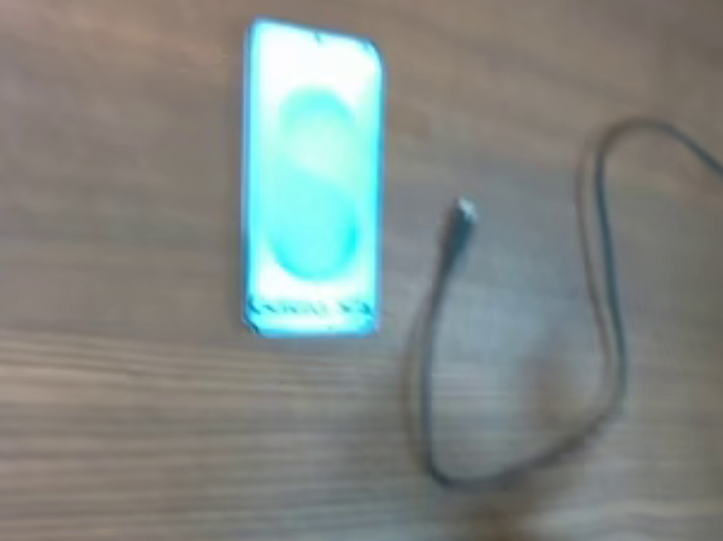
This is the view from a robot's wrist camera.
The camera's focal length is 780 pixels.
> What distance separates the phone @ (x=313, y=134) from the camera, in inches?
About 15in.
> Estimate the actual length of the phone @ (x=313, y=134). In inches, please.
About 6in.
